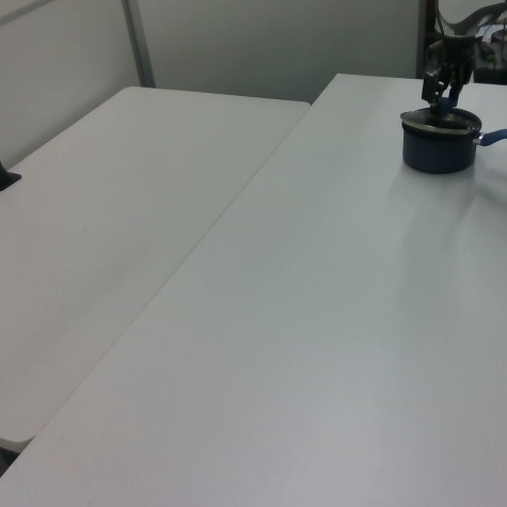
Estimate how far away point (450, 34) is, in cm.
125.8
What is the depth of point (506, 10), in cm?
104.9
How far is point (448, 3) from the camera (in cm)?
111.1
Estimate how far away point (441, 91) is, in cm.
134.5
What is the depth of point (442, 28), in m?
1.263
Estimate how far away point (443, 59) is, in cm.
130.2
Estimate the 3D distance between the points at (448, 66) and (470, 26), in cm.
20.4
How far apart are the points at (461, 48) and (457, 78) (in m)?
0.094
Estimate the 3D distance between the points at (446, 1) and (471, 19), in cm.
5.3
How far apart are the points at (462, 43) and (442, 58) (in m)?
0.049
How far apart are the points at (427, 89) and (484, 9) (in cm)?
27.0
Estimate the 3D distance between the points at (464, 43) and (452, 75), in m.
0.073
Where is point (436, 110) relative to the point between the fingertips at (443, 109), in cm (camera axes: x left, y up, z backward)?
2.3, -0.9, 3.3
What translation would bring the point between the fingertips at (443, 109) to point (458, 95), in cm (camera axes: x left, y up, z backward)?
-3.0, 2.8, 0.8
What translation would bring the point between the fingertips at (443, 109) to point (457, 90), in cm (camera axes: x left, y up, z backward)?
-2.7, 3.8, 1.3
